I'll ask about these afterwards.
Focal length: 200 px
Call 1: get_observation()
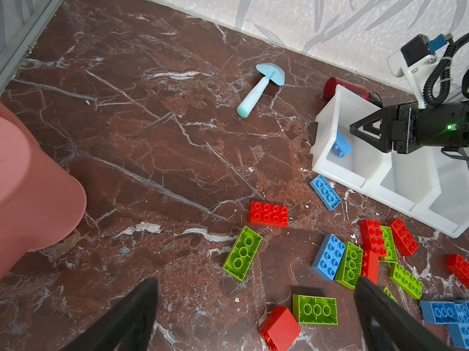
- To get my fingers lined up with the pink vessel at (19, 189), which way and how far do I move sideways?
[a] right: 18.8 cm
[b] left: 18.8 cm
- [b]
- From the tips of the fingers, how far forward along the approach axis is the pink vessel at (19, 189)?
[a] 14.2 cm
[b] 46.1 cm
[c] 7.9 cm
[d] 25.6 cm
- [c]
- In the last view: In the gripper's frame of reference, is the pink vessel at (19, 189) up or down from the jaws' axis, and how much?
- Up: 0.7 cm.
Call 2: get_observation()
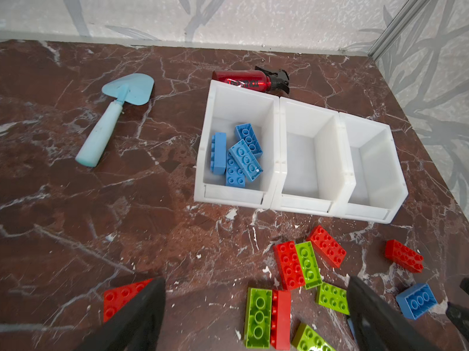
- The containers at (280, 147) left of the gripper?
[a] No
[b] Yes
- [a]
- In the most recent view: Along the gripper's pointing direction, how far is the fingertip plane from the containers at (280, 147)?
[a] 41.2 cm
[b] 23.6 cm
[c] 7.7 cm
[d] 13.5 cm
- [b]
